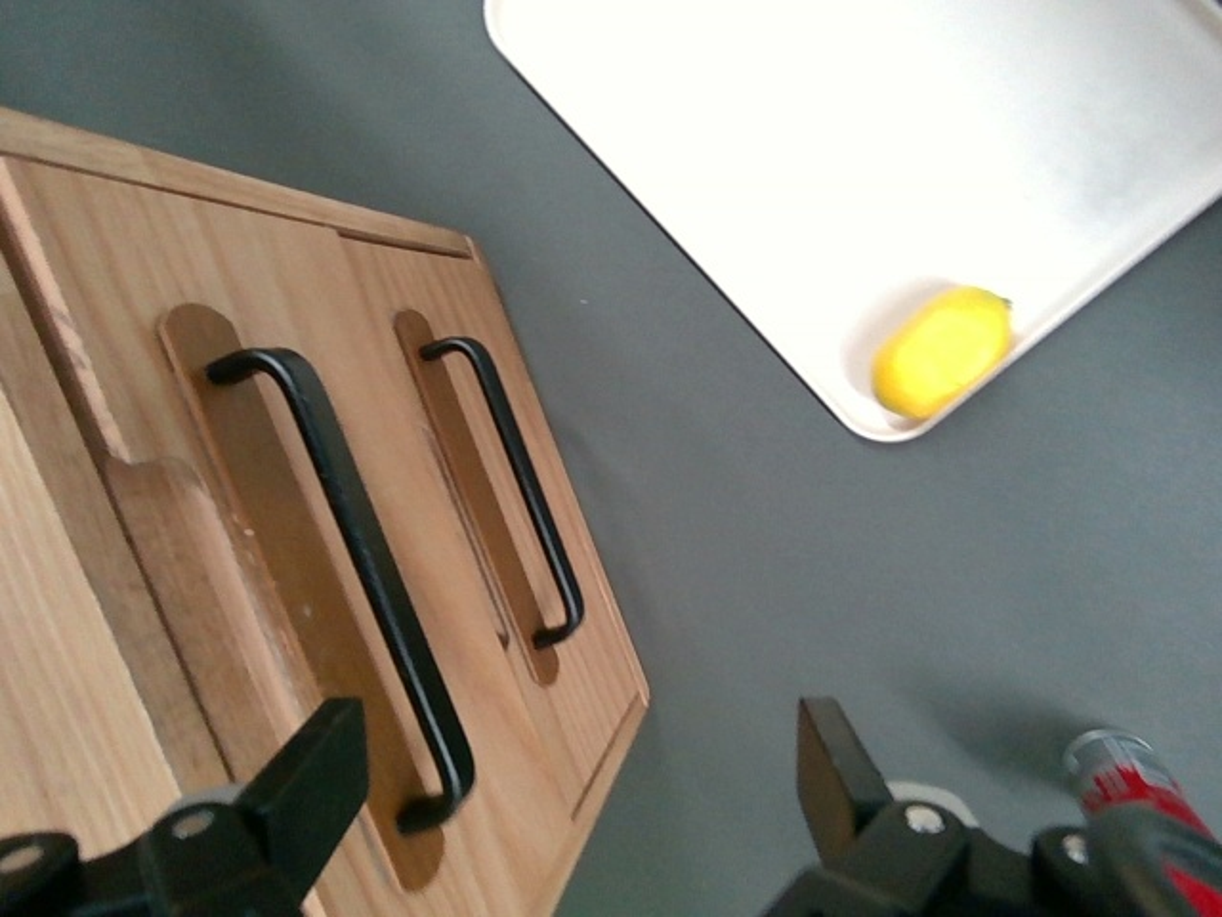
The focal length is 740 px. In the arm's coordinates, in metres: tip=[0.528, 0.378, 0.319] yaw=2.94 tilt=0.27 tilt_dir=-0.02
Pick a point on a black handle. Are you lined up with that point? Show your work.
Black handle: at (291, 371)
Spot straight below the gripper: (744, 451)
Gap right in the image ~ -0.110 m
Gap up in the image ~ 0.068 m
Image right, in the arm's axes = (cos(yaw), sin(yaw)) = (cos(2.94), sin(2.94)) = (-0.980, 0.200)
Image up, in the arm's axes = (-sin(yaw), cos(yaw)) = (-0.200, -0.980)
Move = gap right * image right + gap up * image up = -0.110 * (-0.980, 0.200) + 0.068 * (-0.200, -0.980) = (0.094, -0.089) m
Goal = tip + move = (0.528, 0.378) + (0.094, -0.089) = (0.622, 0.289) m
Length of the move = sqrt(0.094**2 + (-0.089)**2) = 0.129 m
Lined up (within 0.02 m)? 0.129 >= 0.02, so no
